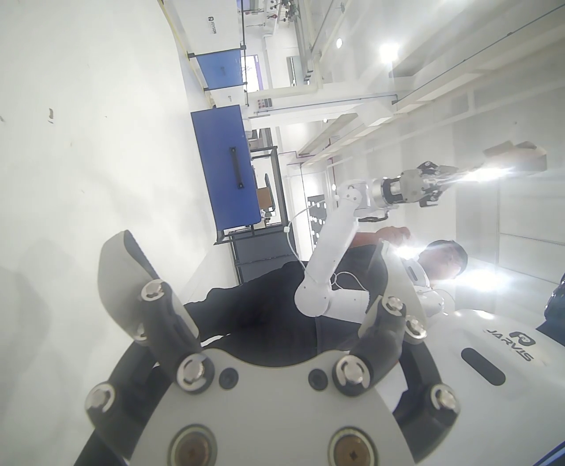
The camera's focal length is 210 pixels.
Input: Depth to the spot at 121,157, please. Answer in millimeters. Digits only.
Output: 221
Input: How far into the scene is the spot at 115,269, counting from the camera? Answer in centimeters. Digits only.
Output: 8.0
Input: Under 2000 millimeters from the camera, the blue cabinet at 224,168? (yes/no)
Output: yes
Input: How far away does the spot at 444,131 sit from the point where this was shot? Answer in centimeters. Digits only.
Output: 447.4
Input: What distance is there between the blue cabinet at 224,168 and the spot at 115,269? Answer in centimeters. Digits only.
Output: 65.7
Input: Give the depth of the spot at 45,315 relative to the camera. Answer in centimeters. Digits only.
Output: 11.1
